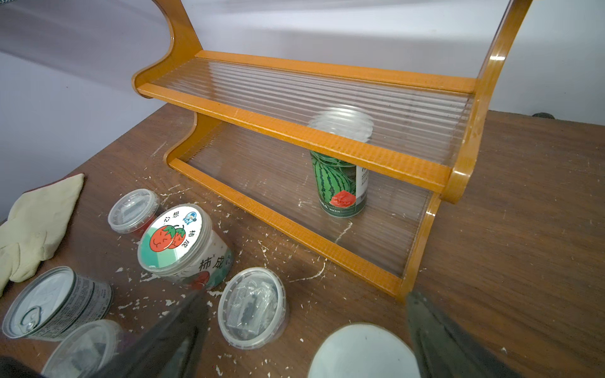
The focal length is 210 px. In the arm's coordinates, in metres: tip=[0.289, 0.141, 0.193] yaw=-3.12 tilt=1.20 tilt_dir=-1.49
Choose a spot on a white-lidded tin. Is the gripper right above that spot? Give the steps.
White-lidded tin: pixel (363, 353)
Where the gripper would land: (323, 337)
Offset right in the picture ≈ 0.028 m
Offset up in the picture ≈ -0.010 m
Picture right, in the arm's axes = (cos(yaw), sin(yaw)) = (cos(-3.12), sin(-3.12)) = (-1.000, -0.022)
Picture up, in the arm's axes = (-sin(yaw), cos(yaw)) = (0.022, -1.000)
Move = offset right * picture right + offset up * picture up = 0.028 * (-1.000, -0.022) + (-0.010) * (0.022, -1.000) = (-0.028, 0.009) m
Goal = tip + move = (0.289, 0.141) + (-0.028, 0.009) = (0.261, 0.150) m
Length of the move = sqrt((-0.028)^2 + 0.009^2) = 0.029 m
Lined up (within 0.02 m)? 0.029 >= 0.02, so no
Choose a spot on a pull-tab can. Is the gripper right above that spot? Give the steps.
Pull-tab can: pixel (55, 304)
Where the gripper would land: (323, 337)
Offset right in the picture ≈ -0.317 m
Offset up in the picture ≈ 0.039 m
Picture right, in the arm's axes = (cos(yaw), sin(yaw)) = (cos(-3.12), sin(-3.12)) = (-1.000, -0.022)
Picture up, in the arm's axes = (-sin(yaw), cos(yaw)) = (0.022, -1.000)
Move = offset right * picture right + offset up * picture up = -0.317 * (-1.000, -0.022) + 0.039 * (0.022, -1.000) = (0.318, -0.032) m
Goal = tip + move = (0.289, 0.141) + (0.318, -0.032) = (0.607, 0.109) m
Length of the move = sqrt(0.318^2 + (-0.032)^2) = 0.320 m
Lined up (within 0.02 m)? 0.320 >= 0.02, so no
